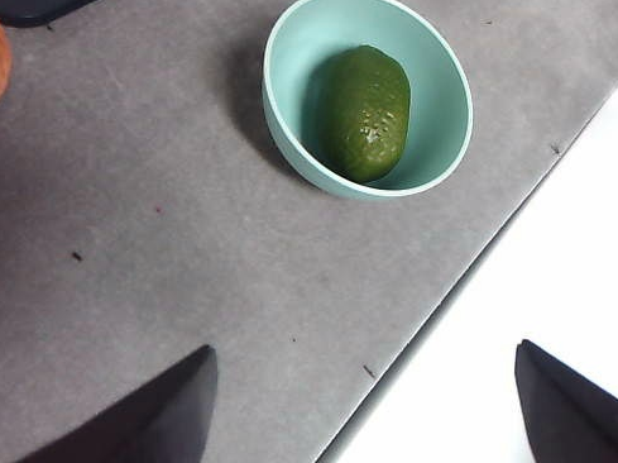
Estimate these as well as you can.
Question: how much do i slide the jaws over and up or down so they're lined up on the avocado
Reply in plain English.
Answer: Translate 0.3cm left and 1.9cm up.

Question: right of the claw: the bowl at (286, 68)? True or false?
Answer: False.

Question: How far is it, along the gripper's heading, from the fingertips to the avocado? Reply in plain English.
Answer: About 20.0cm along the axis.

Question: Am I supposed to move up or down in my camera frame to point at the bowl? Reply in plain English.
Answer: Camera frame says up.

